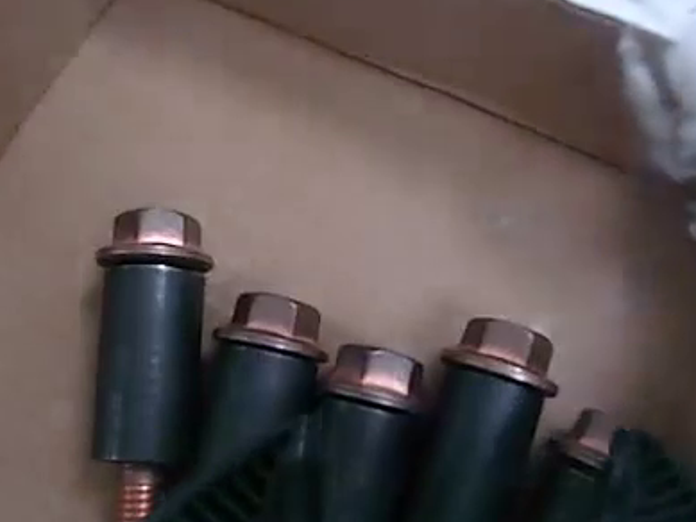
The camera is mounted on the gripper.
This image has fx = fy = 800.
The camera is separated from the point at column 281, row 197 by 17.3 cm.
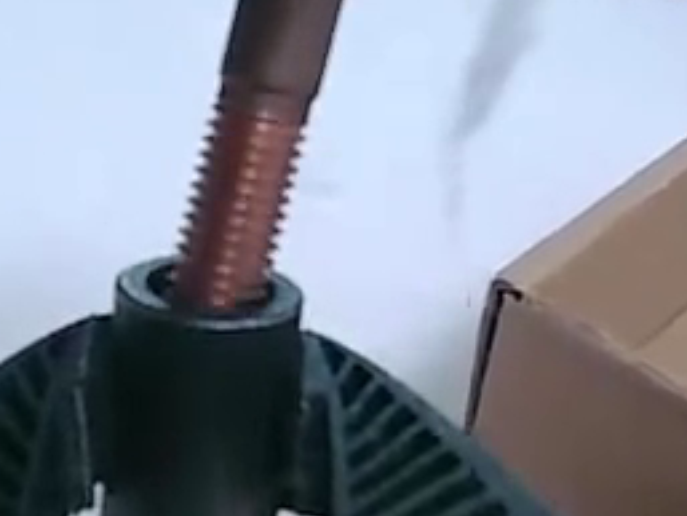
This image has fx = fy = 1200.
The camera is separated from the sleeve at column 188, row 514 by 12.3 cm.
